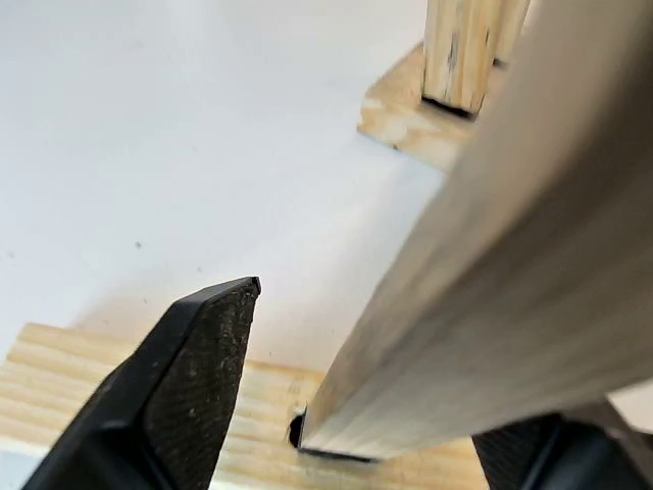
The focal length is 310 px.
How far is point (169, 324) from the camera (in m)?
0.064
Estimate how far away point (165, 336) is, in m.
0.062
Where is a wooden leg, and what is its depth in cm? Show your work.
Pixel: (461, 26)
Endpoints: (424, 49), (493, 57)
Size in pixels = sqrt((493 - 424)^2 + (57 - 49)^2) = 69 px
Actual size ≈ 3.7 cm
Depth = focal length * actual size / size in pixels = 310 * 3.7 / 69 = 16.6 cm
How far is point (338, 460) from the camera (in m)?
0.092
